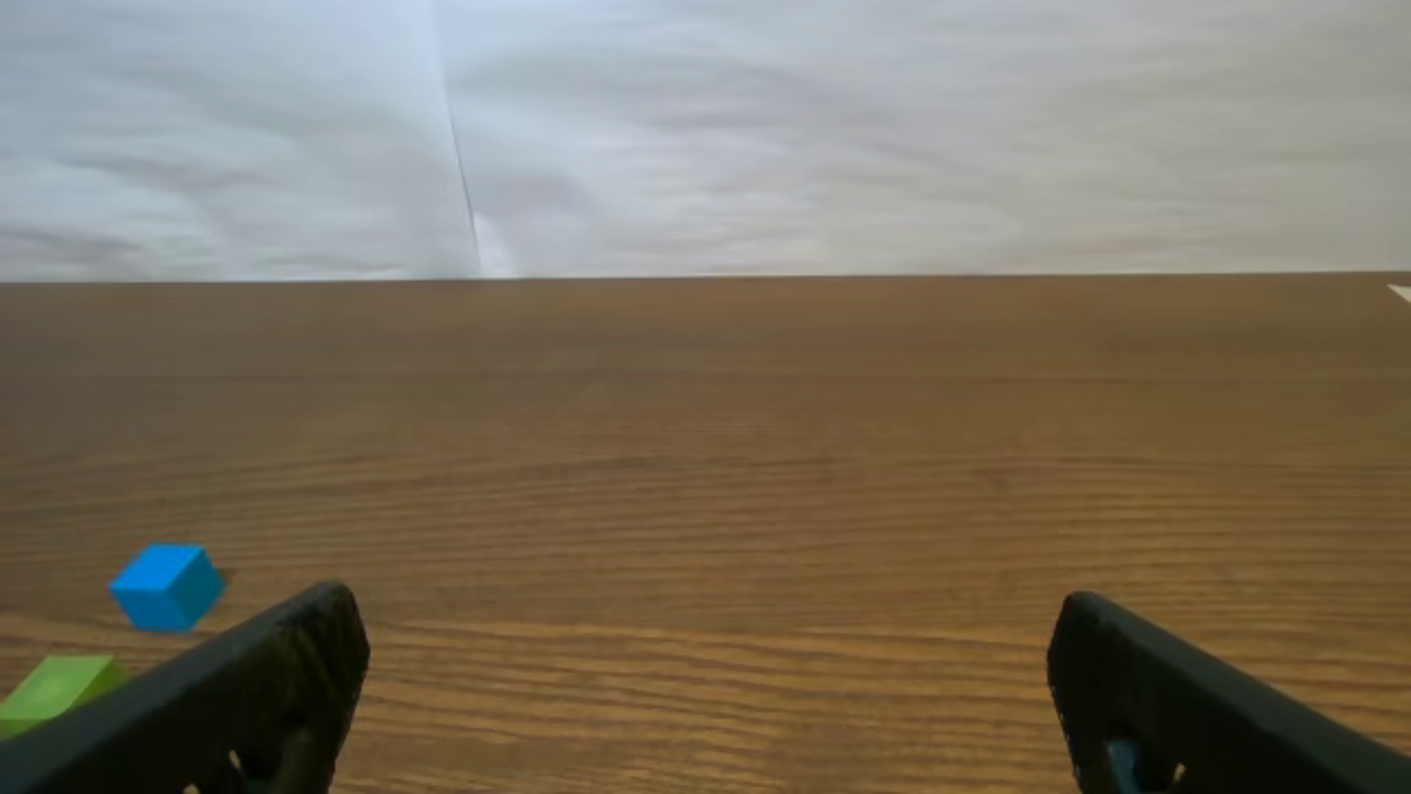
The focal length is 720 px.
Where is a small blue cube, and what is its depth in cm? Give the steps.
Pixel: (168, 585)
Edges: (138, 556), (199, 617)
Apparent span = √((199 − 138)² + (617 − 556)²) = 86 px
Actual span ≈ 3.8 cm
Distance = focal length × actual span ÷ apparent span = 720 × 3.8 ÷ 86 = 31.8 cm
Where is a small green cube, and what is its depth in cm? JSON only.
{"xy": [71, 680], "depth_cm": 26.5}
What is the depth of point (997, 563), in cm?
34.0
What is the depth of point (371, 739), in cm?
27.0
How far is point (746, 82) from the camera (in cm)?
54.9
